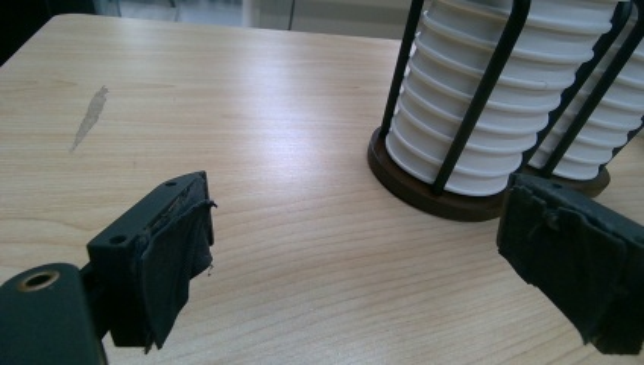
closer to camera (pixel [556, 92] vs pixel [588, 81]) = Pixel [556, 92].
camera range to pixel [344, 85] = 0.343 meters.
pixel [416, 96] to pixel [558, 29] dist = 0.070 meters.
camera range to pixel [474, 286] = 0.166 meters.
